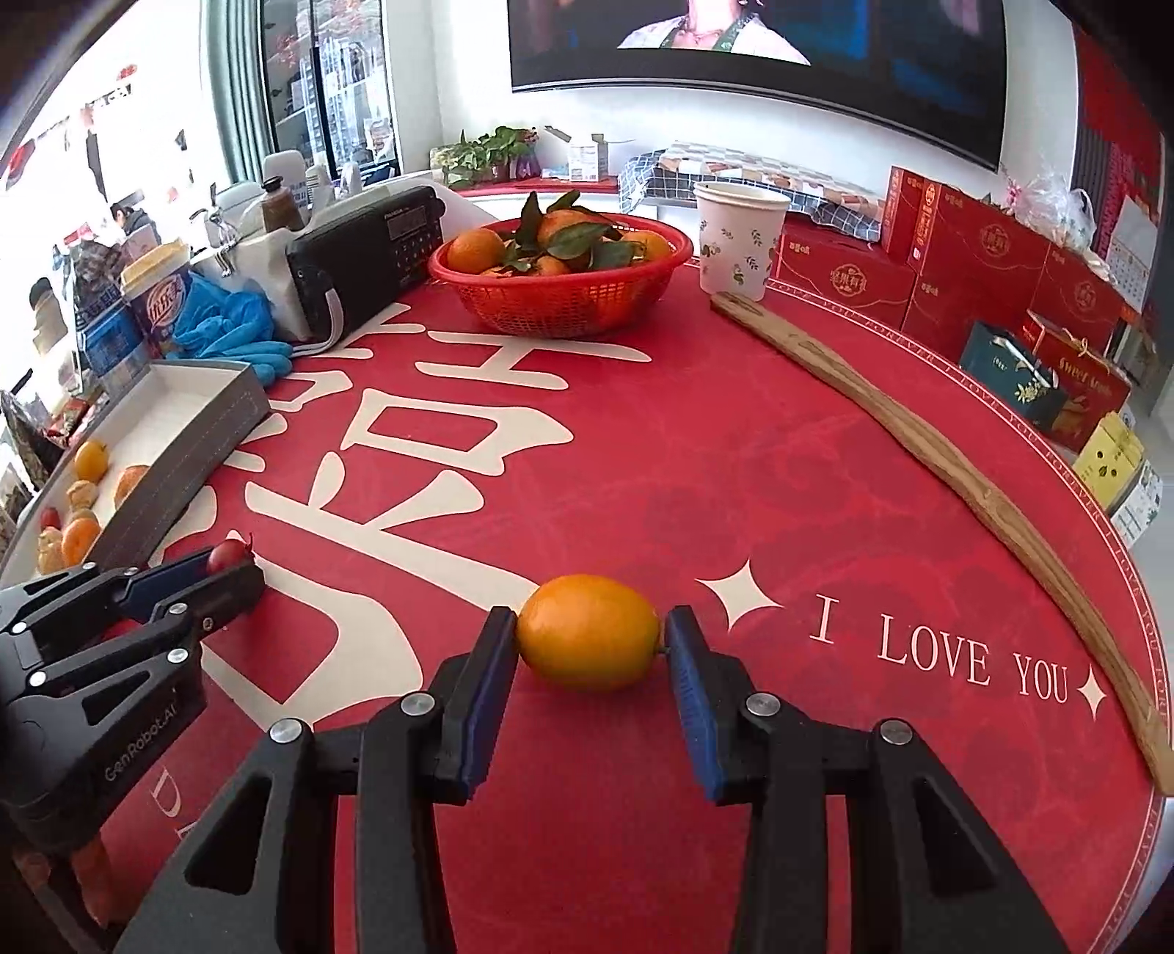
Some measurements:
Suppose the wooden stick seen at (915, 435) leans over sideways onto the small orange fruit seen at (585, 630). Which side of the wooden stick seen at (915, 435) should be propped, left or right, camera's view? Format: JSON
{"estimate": "left"}

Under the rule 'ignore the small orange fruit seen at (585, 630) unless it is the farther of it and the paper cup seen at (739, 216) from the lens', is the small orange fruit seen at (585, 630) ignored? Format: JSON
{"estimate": "yes"}

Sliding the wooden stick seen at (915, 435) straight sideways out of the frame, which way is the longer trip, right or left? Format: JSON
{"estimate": "left"}

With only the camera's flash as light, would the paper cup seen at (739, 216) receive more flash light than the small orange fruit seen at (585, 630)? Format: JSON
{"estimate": "no"}

